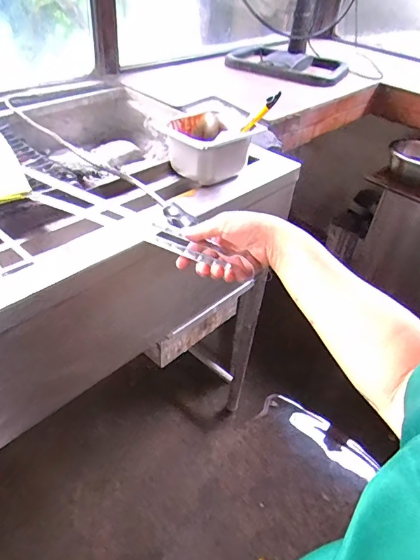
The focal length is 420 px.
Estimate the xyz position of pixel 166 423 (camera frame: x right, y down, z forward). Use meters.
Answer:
(-0.169, 0.559, 1.620)

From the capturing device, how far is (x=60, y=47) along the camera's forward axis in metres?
1.62

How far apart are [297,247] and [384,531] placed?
1.044 ft

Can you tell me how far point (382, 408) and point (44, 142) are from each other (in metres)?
1.14

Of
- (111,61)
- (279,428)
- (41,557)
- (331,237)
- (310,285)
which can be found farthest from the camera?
(331,237)

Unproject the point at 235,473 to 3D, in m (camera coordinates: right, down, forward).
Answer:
(0.093, 0.713, 1.538)

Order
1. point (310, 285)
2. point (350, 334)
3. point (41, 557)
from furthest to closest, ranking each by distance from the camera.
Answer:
point (41, 557), point (310, 285), point (350, 334)

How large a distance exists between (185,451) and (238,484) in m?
0.23

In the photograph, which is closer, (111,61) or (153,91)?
(111,61)

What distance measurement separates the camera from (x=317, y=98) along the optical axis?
5.596 feet

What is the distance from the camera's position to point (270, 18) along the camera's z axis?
5.775 feet

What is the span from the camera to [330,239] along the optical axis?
238.7cm

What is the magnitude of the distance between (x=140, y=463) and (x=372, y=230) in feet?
4.49

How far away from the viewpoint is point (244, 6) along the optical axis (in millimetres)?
1850

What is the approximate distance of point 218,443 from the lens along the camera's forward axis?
1592 mm

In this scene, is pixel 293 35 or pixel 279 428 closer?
pixel 279 428

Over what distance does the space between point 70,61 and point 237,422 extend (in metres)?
1.56

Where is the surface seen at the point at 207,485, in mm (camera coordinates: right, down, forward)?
(-8, 703, 1426)

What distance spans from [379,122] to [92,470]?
185.8 centimetres

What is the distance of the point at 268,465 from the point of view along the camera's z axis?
60.51 inches

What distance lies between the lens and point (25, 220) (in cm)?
72.3

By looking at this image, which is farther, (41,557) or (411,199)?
(411,199)

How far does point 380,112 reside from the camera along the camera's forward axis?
1.80 metres
